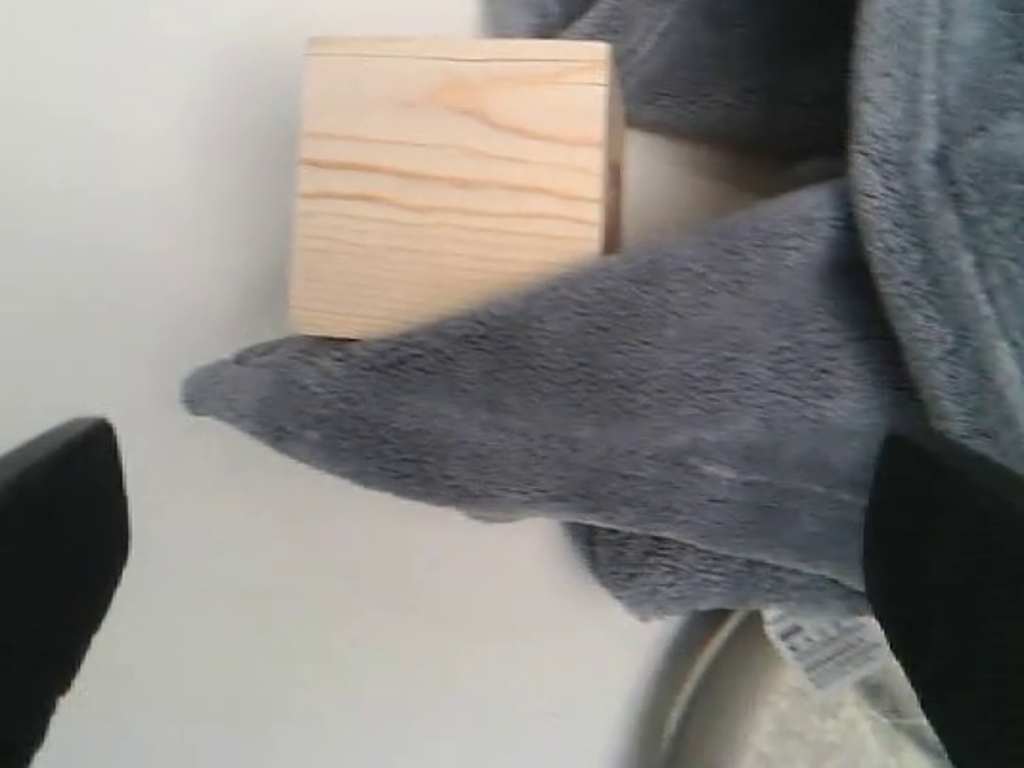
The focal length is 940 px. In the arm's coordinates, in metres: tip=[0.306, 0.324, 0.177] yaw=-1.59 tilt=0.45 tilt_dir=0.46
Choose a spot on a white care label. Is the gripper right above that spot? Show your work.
White care label: at (833, 652)
Spot straight below the gripper: (580, 434)
Gap right in the picture ~ 0.069 m
Gap up in the picture ~ -0.068 m
Picture right, in the arm's axes = (cos(yaw), sin(yaw)) = (cos(-1.59), sin(-1.59)) = (-0.019, -1.000)
Picture up, in the arm's axes = (-sin(yaw), cos(yaw)) = (1.000, -0.019)
Move = gap right * picture right + gap up * picture up = 0.069 * (-0.019, -1.000) + (-0.068) * (1.000, -0.019) = (-0.069, -0.068) m
Target = tip + move = (0.306, 0.324) + (-0.069, -0.068) = (0.237, 0.256) m
Length of the move = sqrt((-0.069)**2 + (-0.068)**2) = 0.097 m
Lined up (within 0.02 m)? 0.097 >= 0.02, so no
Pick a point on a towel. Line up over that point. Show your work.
Towel: at (688, 399)
Spot straight below the gripper: (580, 434)
Gap right in the picture ~ 0.026 m
Gap up in the picture ~ 0.009 m
Picture right, in the arm's axes = (cos(yaw), sin(yaw)) = (cos(-1.59), sin(-1.59)) = (-0.019, -1.000)
Picture up, in the arm's axes = (-sin(yaw), cos(yaw)) = (1.000, -0.019)
Move = gap right * picture right + gap up * picture up = 0.026 * (-0.019, -1.000) + 0.009 * (1.000, -0.019) = (0.009, -0.026) m
Target = tip + move = (0.306, 0.324) + (0.009, -0.026) = (0.315, 0.298) m
Length of the move = sqrt(0.009**2 + (-0.026)**2) = 0.028 m
Lined up to begin with (within 0.02 m)? 0.028 >= 0.02, so no
